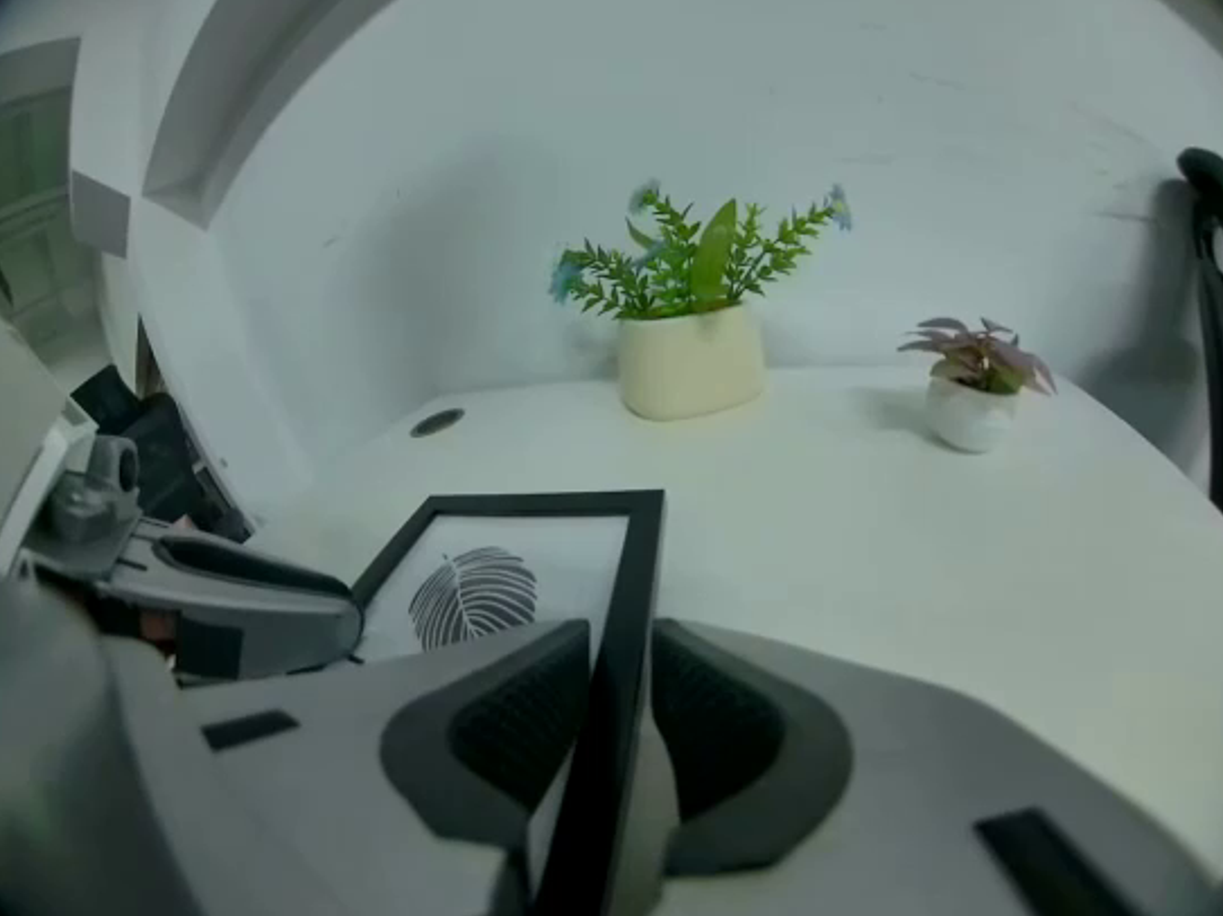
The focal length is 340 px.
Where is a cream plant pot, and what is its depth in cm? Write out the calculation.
Position in the image: (689, 366)
Opposite edges: (684, 317), (697, 413)
Size in pixels = √((697 − 684)² + (413 − 317)²) = 97 px
True size ≈ 7.3 cm
Depth = focal length × true size ÷ size in pixels = 340 × 7.3 ÷ 97 = 25.6 cm
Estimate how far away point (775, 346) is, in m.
0.328
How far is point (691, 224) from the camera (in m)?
0.231
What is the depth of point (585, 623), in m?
0.104
